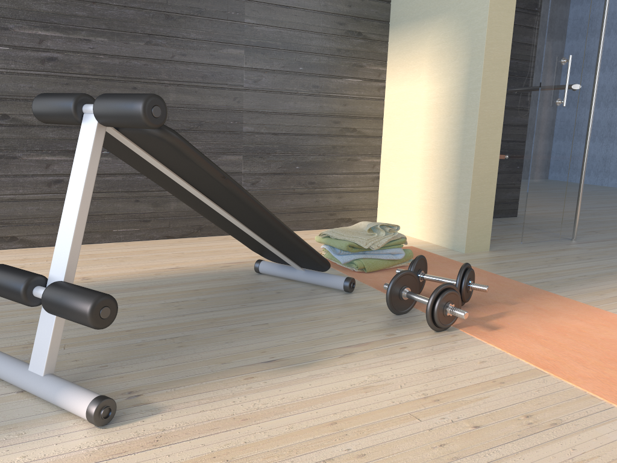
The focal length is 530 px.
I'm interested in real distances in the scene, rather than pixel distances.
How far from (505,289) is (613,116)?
6546 millimetres

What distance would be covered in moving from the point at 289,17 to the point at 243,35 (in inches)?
12.9

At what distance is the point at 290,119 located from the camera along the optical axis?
3381mm

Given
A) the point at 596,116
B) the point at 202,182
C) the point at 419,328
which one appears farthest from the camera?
the point at 596,116

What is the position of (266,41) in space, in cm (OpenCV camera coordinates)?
(-26, -114, 321)

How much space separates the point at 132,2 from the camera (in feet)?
9.27

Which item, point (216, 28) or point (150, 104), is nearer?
point (150, 104)

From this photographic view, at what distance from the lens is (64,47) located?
8.91 ft

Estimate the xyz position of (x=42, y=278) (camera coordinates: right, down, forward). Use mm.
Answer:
(-667, 117, 1340)

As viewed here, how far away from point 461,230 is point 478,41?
1.05 meters

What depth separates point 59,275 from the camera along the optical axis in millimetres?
1327

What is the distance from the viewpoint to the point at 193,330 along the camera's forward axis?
70.8 inches

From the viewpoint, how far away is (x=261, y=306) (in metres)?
2.06

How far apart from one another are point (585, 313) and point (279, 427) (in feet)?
4.83

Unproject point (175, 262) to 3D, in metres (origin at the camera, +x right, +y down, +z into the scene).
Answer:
(-0.66, 0.15, 2.64)

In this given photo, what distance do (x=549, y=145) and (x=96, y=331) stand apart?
9.25ft

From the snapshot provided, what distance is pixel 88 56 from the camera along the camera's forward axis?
2.78 meters

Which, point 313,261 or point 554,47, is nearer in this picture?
point 313,261

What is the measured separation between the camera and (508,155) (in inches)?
160

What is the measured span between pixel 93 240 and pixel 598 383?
2.50 m

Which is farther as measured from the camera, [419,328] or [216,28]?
[216,28]

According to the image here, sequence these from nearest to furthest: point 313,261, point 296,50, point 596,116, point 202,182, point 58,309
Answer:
point 58,309, point 202,182, point 313,261, point 296,50, point 596,116

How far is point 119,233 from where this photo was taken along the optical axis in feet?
9.89
